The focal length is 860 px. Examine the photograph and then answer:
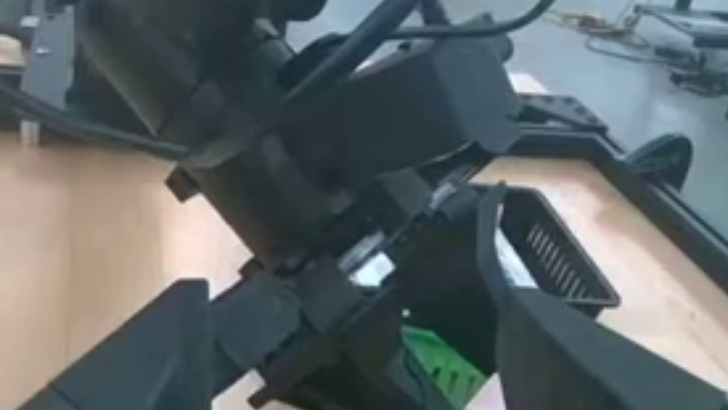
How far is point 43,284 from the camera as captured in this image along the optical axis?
1.375 ft

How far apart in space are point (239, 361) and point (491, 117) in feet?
0.345

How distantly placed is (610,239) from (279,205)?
1.193 ft

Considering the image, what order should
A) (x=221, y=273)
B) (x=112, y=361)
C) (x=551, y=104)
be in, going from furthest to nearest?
1. (x=551, y=104)
2. (x=221, y=273)
3. (x=112, y=361)

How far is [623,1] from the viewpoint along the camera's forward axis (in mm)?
4437

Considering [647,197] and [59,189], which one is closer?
[59,189]

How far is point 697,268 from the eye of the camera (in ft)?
1.845

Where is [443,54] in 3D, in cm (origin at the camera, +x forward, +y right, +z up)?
(25.1, 2.2, 4.4)

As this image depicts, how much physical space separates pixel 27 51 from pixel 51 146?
0.464ft

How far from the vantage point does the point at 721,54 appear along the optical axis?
4.070 m

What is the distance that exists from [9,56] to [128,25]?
0.419 meters

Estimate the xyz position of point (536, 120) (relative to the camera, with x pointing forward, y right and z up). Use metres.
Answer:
(0.688, 0.134, 0.067)

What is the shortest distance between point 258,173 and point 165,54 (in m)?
0.047

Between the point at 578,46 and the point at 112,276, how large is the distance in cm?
407.2

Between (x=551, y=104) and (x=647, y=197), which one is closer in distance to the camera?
(x=647, y=197)

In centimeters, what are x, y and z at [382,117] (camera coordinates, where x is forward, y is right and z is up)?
(25.5, 0.5, 2.6)

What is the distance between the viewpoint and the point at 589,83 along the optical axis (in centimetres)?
372.9

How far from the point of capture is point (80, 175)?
521mm

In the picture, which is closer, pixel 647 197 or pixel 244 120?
pixel 244 120

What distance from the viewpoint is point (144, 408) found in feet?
0.223

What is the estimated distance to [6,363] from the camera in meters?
0.363

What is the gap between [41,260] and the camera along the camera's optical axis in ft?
1.426

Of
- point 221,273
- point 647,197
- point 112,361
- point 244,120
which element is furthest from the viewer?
point 647,197
